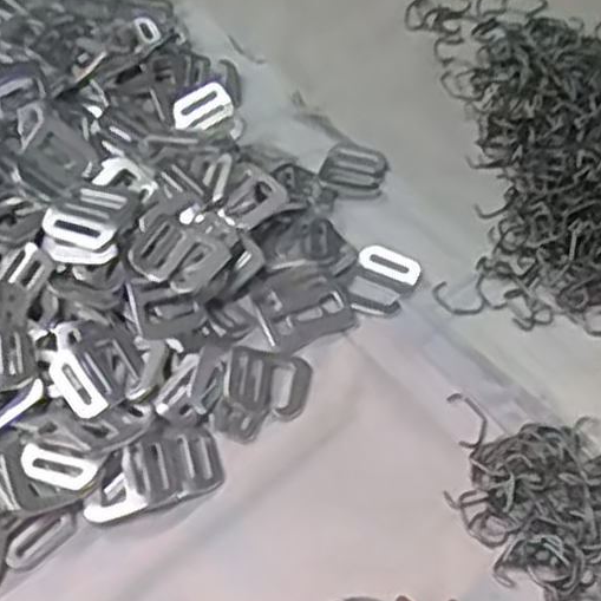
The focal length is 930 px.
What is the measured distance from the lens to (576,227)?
54.7cm

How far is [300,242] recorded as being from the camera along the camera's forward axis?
55.7 centimetres

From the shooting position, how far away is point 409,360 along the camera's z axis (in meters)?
0.51

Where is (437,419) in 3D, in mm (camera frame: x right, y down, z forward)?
(73, 63, 490)

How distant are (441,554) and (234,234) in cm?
20.8

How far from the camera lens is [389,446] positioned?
0.48m

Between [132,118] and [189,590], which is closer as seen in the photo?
[189,590]

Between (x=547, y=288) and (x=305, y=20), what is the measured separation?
0.28 metres

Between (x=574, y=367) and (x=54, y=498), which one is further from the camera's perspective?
(x=574, y=367)

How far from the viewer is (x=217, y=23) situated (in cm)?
69.2

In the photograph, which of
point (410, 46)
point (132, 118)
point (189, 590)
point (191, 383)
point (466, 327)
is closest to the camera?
point (189, 590)

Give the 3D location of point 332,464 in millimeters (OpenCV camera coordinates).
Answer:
(16, 84, 472)

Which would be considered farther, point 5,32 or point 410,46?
point 410,46

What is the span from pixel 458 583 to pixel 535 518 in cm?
5.1

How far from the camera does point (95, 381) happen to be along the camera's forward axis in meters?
0.47

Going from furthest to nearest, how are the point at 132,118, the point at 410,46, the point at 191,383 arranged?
the point at 410,46 → the point at 132,118 → the point at 191,383

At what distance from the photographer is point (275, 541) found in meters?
0.45

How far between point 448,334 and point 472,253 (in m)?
0.07

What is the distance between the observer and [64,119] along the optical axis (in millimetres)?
543

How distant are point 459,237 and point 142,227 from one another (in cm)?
19.2

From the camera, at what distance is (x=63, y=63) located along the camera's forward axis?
61.0cm

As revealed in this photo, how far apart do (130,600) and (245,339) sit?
15.3 cm

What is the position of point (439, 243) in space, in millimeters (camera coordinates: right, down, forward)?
(85, -34, 571)
